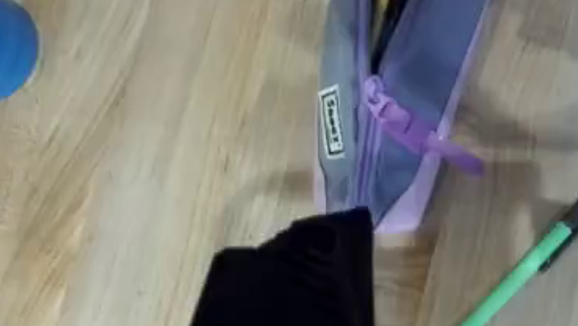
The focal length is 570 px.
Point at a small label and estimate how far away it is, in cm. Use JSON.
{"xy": [331, 93], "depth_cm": 31.0}
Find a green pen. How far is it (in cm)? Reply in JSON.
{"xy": [564, 231], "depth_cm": 34.8}
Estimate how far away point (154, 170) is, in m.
0.38
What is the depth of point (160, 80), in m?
0.39
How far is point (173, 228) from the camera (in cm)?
37.7
